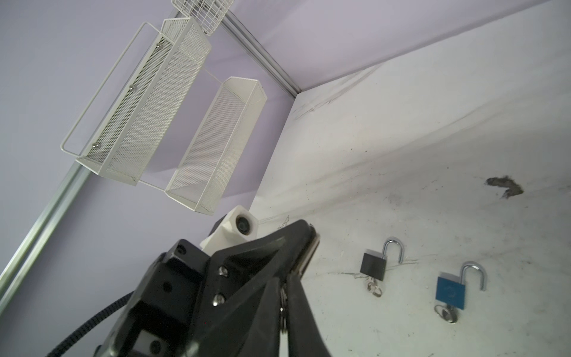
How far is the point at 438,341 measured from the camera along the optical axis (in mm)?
224

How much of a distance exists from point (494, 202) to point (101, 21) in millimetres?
747

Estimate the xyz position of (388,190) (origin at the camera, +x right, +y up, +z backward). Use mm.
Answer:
(179, -27, -336)

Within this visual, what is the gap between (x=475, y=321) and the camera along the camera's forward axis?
0.694ft

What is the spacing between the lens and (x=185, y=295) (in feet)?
0.40

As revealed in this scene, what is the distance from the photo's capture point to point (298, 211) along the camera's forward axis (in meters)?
0.47

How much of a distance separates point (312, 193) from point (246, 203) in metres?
0.28

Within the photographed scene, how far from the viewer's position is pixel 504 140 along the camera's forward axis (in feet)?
0.84

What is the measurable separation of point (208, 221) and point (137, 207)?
0.18 meters

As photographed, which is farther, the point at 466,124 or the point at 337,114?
the point at 337,114

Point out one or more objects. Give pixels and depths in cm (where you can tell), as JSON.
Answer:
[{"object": "black padlock", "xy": [373, 265], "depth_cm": 29.5}, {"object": "open blue padlock", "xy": [451, 291], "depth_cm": 22.6}, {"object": "small metal key", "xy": [282, 304]}]

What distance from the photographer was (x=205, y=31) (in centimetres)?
41.6

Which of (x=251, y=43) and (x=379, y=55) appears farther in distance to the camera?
(x=251, y=43)

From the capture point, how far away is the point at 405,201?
1.014ft

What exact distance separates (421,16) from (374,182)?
1.055 feet

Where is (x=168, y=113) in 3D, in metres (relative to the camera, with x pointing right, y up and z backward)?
(-0.232, 0.113, -0.409)

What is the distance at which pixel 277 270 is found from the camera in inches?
4.16

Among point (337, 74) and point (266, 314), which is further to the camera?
point (337, 74)
